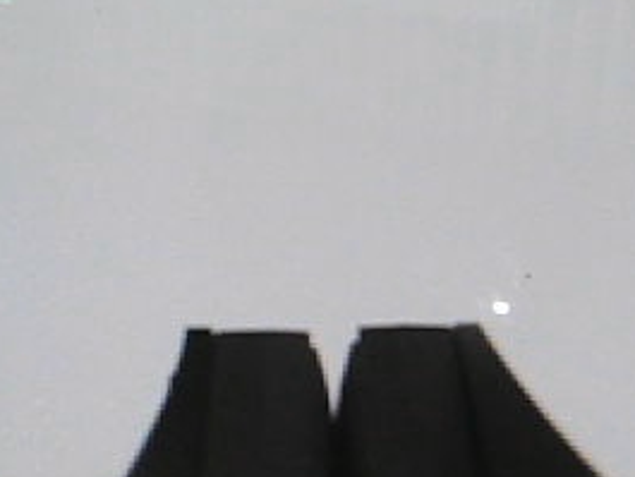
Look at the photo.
3D dist the point at (140, 37) to the point at (269, 154)	15.0 centimetres
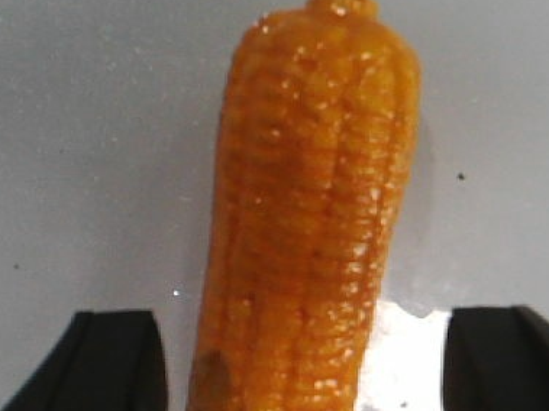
3D dist the point at (484, 261) to the point at (109, 346)	11.5 centimetres
